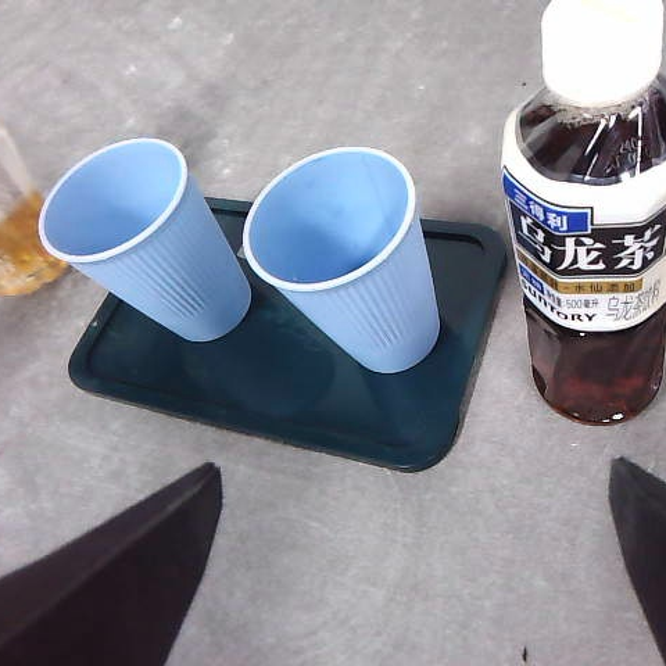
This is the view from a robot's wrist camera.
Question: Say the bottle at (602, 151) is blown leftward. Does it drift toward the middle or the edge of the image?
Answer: the middle

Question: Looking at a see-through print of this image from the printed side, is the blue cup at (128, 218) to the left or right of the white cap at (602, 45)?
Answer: left

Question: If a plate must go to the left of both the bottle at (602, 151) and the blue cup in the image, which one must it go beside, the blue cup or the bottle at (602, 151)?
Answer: the blue cup

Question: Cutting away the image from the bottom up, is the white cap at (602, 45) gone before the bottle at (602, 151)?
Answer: no

